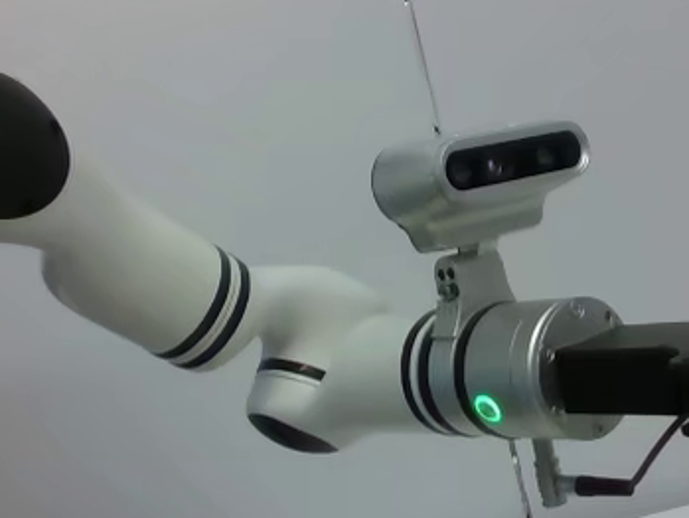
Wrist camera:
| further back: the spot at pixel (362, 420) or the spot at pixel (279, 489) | spot at pixel (279, 489) |
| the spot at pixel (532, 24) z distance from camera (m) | 0.822 |
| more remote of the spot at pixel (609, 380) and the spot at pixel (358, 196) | spot at pixel (358, 196) |
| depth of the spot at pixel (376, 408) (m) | 0.580 |
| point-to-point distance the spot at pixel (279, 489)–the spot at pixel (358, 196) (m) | 0.209 |
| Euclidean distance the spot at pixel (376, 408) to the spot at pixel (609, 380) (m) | 0.138 |
